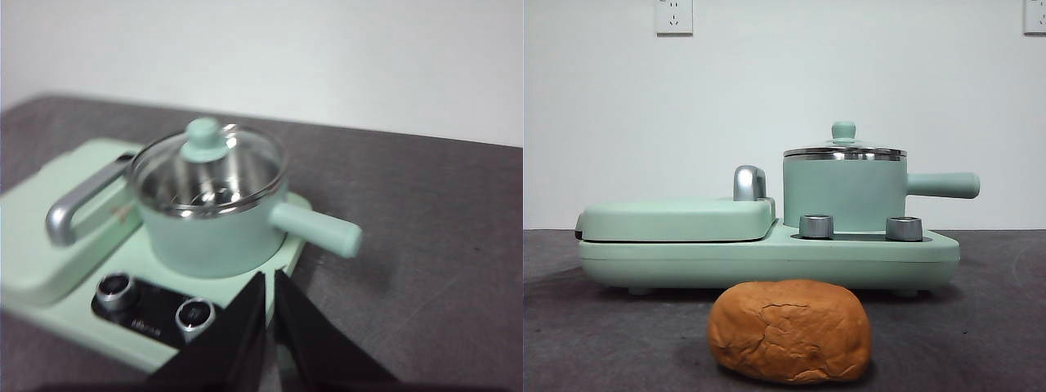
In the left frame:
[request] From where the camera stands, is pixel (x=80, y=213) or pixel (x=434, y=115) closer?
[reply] Pixel (x=80, y=213)
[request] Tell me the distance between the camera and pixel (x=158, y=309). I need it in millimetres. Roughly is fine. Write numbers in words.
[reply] Three hundred thirty-seven millimetres
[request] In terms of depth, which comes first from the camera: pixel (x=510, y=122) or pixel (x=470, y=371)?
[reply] Pixel (x=470, y=371)
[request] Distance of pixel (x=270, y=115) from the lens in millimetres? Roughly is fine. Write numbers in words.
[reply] Eight hundred four millimetres
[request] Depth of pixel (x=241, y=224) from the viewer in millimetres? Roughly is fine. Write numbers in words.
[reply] Three hundred thirty-one millimetres
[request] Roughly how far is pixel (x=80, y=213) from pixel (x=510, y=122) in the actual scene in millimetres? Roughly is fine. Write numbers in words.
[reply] Six hundred eighty millimetres
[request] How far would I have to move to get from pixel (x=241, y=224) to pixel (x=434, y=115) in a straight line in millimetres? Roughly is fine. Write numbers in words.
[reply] Five hundred eleven millimetres
